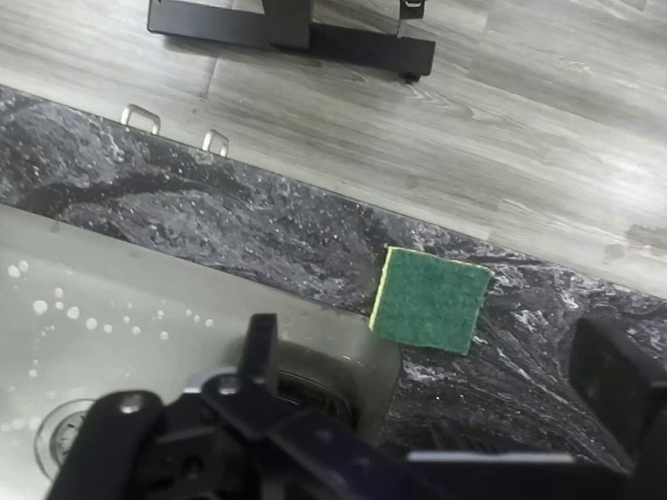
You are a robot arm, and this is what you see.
Find the counter and give the pixel. Answer in JSON. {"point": [255, 222]}
Where in the image do you see the sponge, and how far from the camera (in centimetres)? Answer in JSON. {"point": [428, 300], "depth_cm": 41.8}
